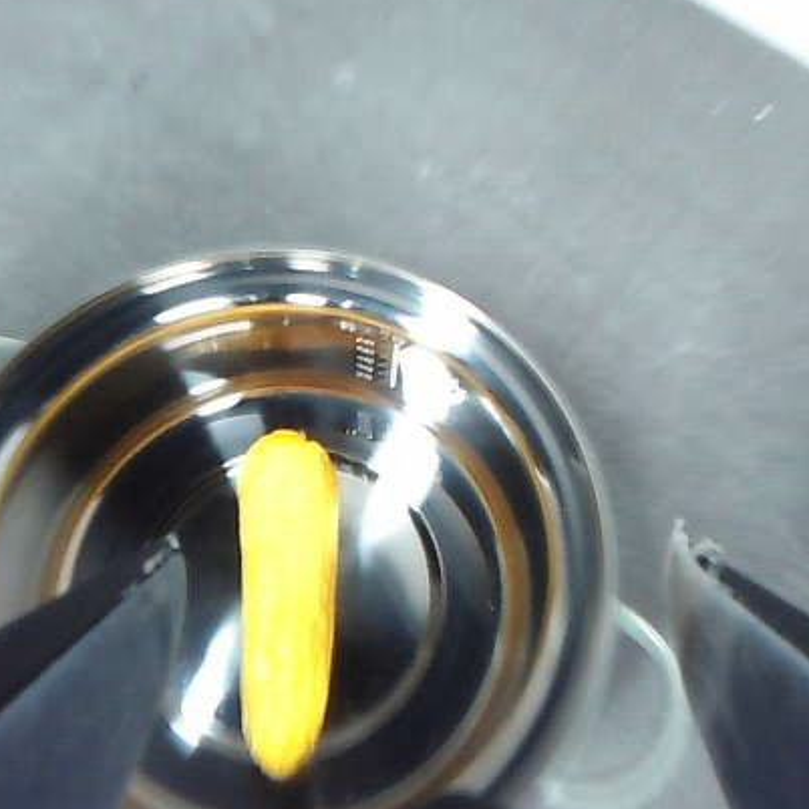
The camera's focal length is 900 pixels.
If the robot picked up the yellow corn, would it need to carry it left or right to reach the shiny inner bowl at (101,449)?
left

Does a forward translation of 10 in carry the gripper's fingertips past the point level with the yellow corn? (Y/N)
Y

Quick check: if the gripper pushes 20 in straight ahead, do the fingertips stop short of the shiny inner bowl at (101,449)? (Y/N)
N

